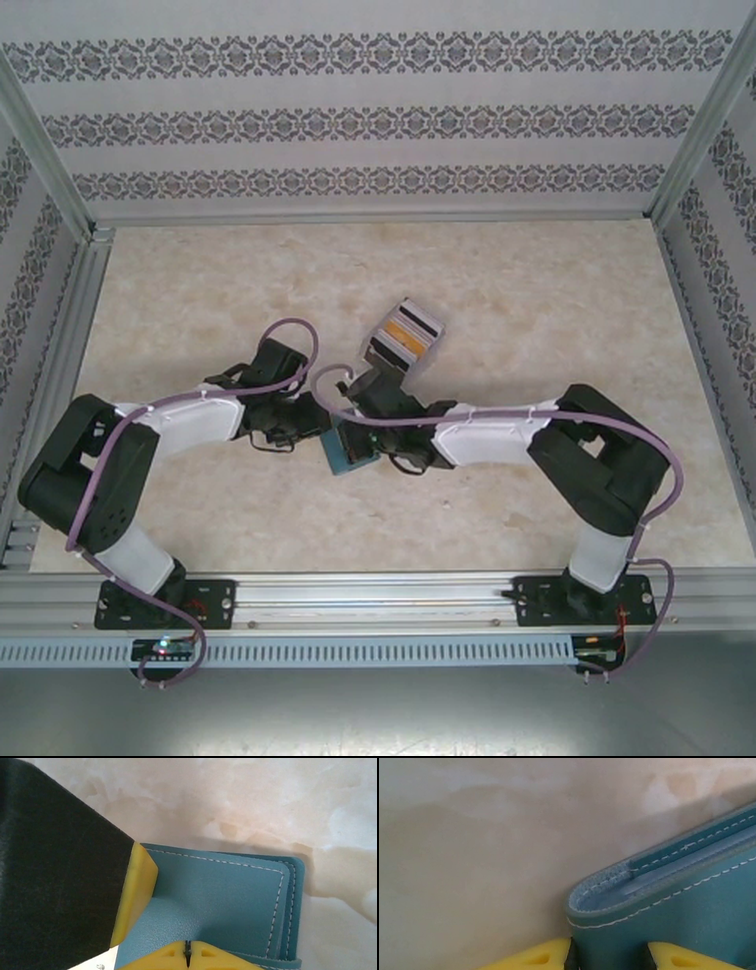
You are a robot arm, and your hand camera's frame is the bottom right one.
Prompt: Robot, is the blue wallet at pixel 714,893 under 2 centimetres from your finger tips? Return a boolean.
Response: False

